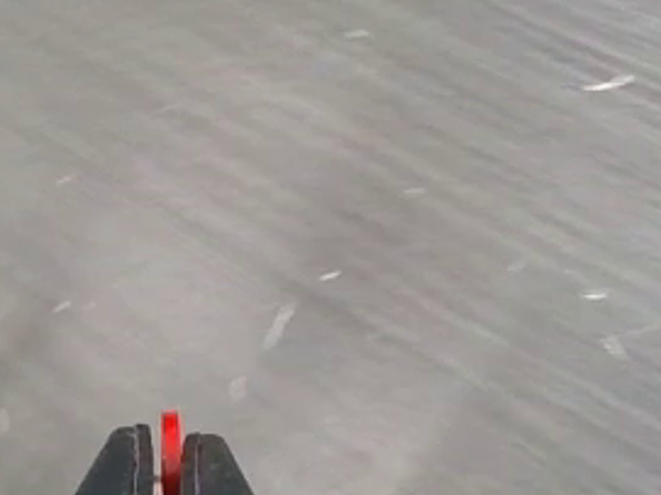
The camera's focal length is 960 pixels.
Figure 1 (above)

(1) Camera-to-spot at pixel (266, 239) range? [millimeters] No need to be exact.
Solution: 352
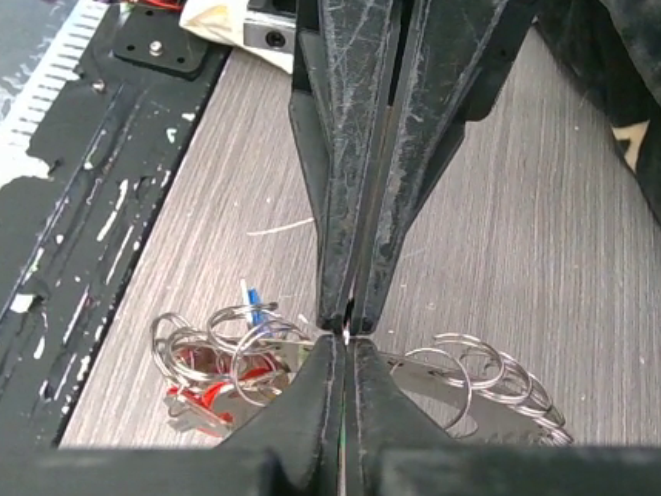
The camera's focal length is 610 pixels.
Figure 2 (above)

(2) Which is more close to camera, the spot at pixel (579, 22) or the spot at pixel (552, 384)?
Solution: spot at pixel (552, 384)
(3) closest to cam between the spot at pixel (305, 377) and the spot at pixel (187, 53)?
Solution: spot at pixel (305, 377)
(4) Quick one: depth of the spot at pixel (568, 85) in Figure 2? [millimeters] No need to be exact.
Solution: 511
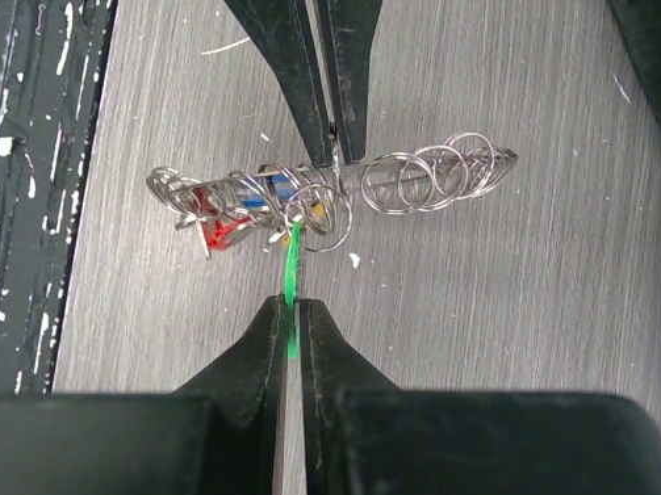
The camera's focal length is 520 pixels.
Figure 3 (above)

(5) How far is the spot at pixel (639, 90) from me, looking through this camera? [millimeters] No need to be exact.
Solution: 401
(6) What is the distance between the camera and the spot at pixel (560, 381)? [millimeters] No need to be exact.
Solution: 390
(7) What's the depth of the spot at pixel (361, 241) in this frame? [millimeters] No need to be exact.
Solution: 369
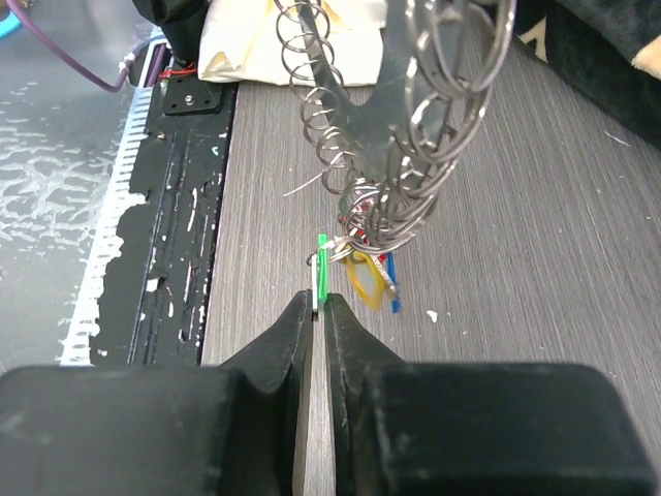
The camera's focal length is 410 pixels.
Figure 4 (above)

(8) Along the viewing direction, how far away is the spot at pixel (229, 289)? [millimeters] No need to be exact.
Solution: 362
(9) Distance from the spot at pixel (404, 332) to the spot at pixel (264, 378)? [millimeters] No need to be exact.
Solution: 266
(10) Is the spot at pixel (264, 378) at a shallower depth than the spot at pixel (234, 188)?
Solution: Yes.
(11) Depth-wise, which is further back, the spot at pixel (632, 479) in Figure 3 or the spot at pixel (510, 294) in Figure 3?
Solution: spot at pixel (510, 294) in Figure 3
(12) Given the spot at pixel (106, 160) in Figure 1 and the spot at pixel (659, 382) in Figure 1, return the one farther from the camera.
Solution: spot at pixel (106, 160) in Figure 1
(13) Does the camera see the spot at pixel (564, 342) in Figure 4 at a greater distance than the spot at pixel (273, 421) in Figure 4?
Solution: Yes.
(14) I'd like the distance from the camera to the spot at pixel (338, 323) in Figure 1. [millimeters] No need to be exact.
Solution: 339
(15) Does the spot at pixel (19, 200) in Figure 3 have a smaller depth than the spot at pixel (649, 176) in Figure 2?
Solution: Yes.
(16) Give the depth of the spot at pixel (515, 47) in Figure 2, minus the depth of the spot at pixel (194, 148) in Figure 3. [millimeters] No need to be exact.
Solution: -189
